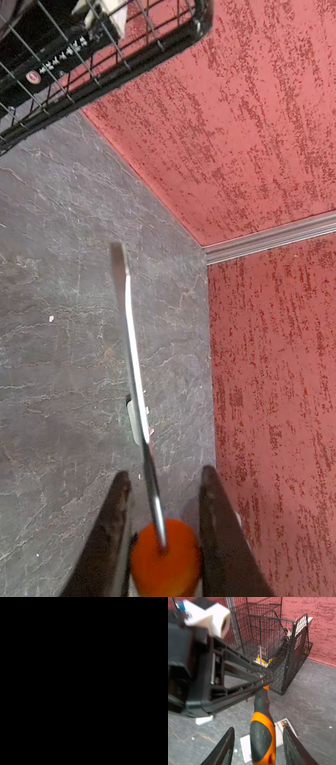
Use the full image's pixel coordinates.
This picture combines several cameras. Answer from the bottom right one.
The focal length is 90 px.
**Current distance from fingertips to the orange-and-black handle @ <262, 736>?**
Something like 1.4 centimeters.

